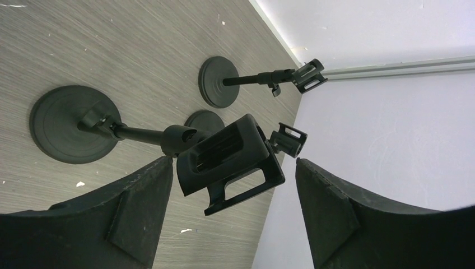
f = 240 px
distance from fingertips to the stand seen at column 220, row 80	39 centimeters
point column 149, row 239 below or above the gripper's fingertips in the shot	below
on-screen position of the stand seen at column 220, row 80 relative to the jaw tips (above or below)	above
